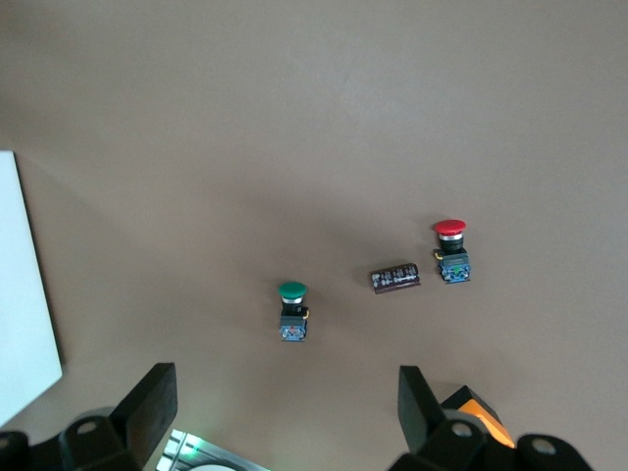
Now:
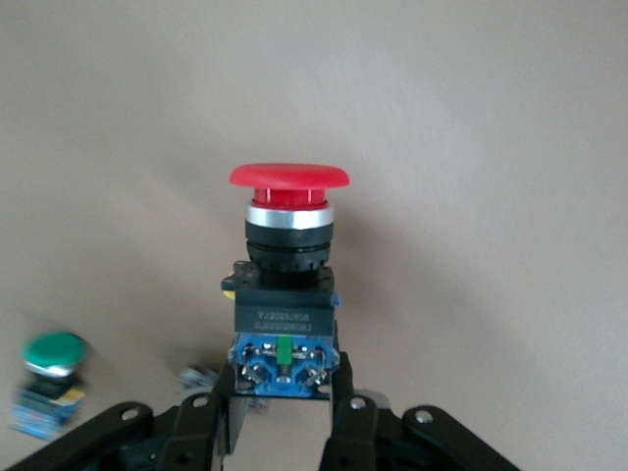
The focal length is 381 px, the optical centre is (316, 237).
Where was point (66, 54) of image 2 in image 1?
[258, 126]
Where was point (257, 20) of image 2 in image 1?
[360, 77]
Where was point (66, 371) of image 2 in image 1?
[300, 301]
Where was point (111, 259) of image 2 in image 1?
[308, 230]
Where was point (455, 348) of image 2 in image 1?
[511, 217]
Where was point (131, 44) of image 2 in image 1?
[294, 110]
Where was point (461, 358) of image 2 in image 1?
[516, 221]
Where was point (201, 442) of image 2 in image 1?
on the gripper
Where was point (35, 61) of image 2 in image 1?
[242, 135]
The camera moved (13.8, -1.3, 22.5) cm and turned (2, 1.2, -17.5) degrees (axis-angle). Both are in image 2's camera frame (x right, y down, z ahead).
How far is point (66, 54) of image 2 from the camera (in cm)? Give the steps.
Same point in image 1: (258, 126)
Lens distortion: small
With the camera's turn undone = (258, 126) rotated by (-2, -1.2, 17.5) degrees = (284, 126)
Disparity in x = 284 - 66 = 218 px
Pixels from centre = 284 - 316 = -32 px
Depth = (focal length · move right - pixels from centre · move ahead) / disparity = (381 · 13.8 - (-32) · 22.5) / 218 = (5257.8 - (-720)) / 218 = 5977.8 / 218 = 27.4 cm
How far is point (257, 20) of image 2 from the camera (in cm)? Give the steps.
Same point in image 1: (360, 77)
Lens distortion: small
With the camera's turn undone = (360, 77) rotated by (-2, -1.2, 17.5) degrees = (395, 112)
Disparity in x = 395 - 257 = 138 px
Pixels from centre = 395 - 316 = 79 px
Depth = (focal length · move right - pixels from centre · move ahead) / disparity = (381 · 13.8 - 79 · 22.5) / 138 = (5257.8 - 1777.5) / 138 = 3480.3 / 138 = 25.2 cm
